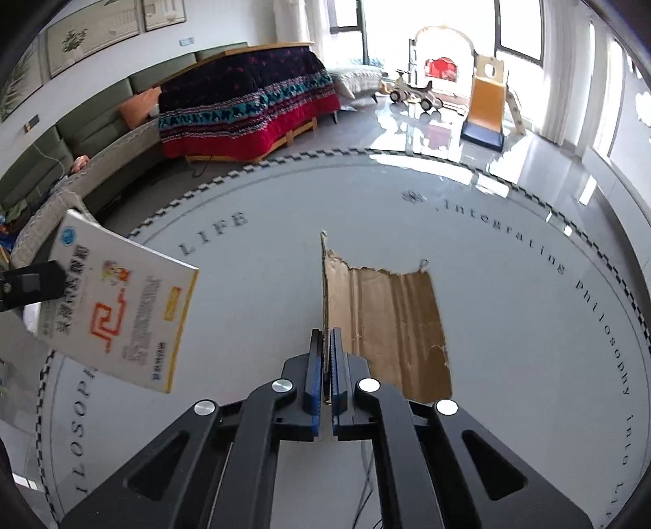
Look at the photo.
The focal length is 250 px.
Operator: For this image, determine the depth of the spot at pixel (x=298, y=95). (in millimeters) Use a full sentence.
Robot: The camera is separated from the spot at pixel (x=298, y=95) by 1184 mm.
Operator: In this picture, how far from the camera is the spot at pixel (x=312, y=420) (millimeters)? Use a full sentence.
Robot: The distance between the lens and the spot at pixel (x=312, y=420) is 67 mm.
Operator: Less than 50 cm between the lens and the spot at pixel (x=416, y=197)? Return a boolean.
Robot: true
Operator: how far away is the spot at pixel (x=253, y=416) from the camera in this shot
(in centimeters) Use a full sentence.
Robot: Seen from the camera, the spot at pixel (x=253, y=416) lies at a depth of 6.1 cm.
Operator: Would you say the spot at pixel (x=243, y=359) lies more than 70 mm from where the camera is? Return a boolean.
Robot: true
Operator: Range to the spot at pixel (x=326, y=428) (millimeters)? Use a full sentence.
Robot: The z-distance from the camera to the spot at pixel (x=326, y=428) is 124 mm.
